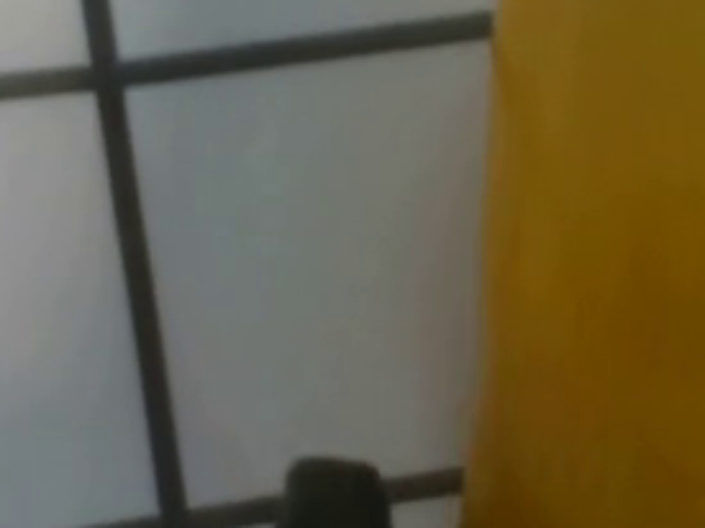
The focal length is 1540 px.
**Estimate, in the real 3D scene, the distance from point (x=6, y=83) to point (x=101, y=6). Report lengths in cm. Tell me briefly.**
As the crow flies, point (x=6, y=83) to point (x=101, y=6) is 1.1 cm.

**How far does the camera sit from point (x=73, y=132) in cm? Tell me briefly.**
The z-distance from the camera to point (x=73, y=132) is 13.7 cm.

**Would you say point (x=308, y=372) lies more than 27 cm from where the camera is?**
No

**So how far away from us is point (x=452, y=301) in this picture in cm? Tell me briefly.**
Seen from the camera, point (x=452, y=301) lies at a depth of 14.3 cm.

**Between point (x=73, y=132) and point (x=452, y=301), what's the distance in cm? Tell me briefly.**
Taking depth into account, point (x=73, y=132) and point (x=452, y=301) are 3.8 cm apart.

**dist point (x=308, y=372) to point (x=206, y=173) in cm? Tell me briefly.**
A straight line from point (x=308, y=372) to point (x=206, y=173) would be 2.0 cm long.

